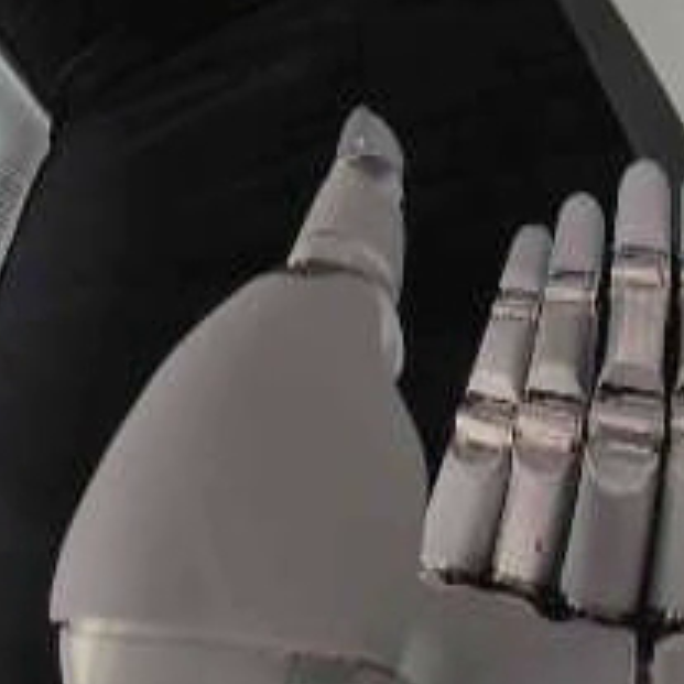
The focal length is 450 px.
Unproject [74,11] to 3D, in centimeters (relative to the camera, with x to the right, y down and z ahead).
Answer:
(-108.2, -101.5, 144.6)

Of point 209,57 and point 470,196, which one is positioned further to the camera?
point 209,57

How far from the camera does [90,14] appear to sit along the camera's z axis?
1.451 m

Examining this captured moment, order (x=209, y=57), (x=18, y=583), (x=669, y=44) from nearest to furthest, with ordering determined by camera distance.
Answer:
(x=669, y=44)
(x=18, y=583)
(x=209, y=57)

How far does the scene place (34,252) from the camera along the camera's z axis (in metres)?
1.543

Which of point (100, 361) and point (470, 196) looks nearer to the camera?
point (470, 196)

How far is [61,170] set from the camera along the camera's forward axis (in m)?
1.666

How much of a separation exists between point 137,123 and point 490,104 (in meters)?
1.219

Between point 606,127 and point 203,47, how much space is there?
130.5 centimetres

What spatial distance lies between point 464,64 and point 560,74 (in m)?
0.212

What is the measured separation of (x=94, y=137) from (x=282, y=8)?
88.2 cm

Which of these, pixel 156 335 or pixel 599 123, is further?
pixel 156 335

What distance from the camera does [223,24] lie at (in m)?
1.407

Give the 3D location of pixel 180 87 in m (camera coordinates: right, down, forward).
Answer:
(-0.555, -0.672, 1.389)

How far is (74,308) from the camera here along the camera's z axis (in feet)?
4.155

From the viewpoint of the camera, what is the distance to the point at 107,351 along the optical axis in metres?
1.120

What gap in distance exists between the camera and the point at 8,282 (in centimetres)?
158.7

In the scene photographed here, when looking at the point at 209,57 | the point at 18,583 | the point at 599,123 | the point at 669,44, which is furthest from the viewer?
the point at 209,57

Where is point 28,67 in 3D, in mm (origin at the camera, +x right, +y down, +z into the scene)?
(-1492, -991, 1703)

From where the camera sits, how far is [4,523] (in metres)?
1.134

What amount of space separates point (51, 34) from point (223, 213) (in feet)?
4.339

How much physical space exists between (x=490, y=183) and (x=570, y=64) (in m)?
0.289

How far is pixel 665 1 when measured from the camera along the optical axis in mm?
218
